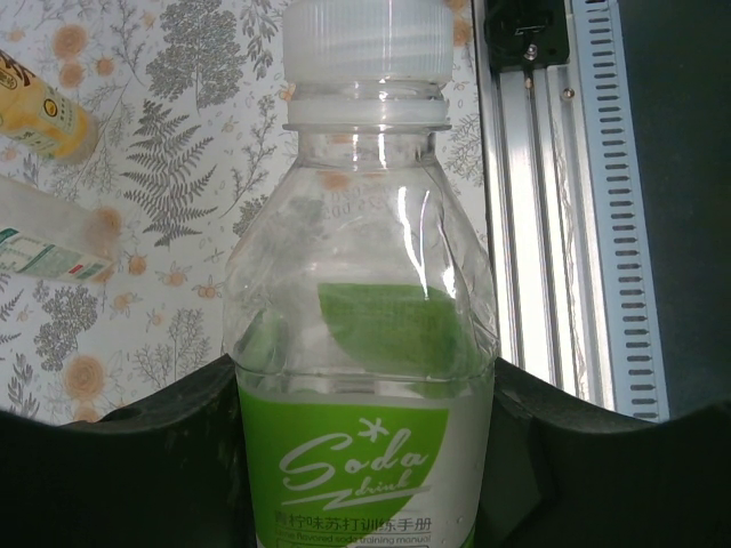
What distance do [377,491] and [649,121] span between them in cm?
43.3

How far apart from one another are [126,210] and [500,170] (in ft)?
1.19

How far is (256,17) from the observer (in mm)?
457

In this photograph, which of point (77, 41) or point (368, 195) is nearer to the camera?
point (368, 195)

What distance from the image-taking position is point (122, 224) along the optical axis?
43.9cm

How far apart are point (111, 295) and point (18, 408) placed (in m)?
0.14

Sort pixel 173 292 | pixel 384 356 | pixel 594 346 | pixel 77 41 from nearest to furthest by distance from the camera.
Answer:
pixel 384 356 → pixel 594 346 → pixel 173 292 → pixel 77 41

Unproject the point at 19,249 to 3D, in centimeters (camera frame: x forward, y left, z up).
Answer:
(33.8, 26.0, 1.9)

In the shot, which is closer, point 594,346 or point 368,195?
point 368,195

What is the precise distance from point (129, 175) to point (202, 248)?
113 mm

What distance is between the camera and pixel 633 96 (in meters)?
0.40

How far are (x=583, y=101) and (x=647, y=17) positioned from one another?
10.0 centimetres

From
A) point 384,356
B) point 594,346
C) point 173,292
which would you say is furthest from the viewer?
point 173,292

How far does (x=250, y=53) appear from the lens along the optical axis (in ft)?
1.48

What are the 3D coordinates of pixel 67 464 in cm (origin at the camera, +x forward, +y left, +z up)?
(4.4, 2.9, -1.9)

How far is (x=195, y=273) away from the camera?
422 mm

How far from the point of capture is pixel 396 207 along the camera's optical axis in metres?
0.09

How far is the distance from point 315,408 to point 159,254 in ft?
1.29

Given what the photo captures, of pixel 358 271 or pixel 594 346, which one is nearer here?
pixel 358 271

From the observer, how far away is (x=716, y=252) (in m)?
0.37

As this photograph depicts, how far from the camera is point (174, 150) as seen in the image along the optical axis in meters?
0.45

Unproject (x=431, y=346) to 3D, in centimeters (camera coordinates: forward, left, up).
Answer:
(8.7, -1.4, -1.4)

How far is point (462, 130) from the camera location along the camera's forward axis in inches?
16.22
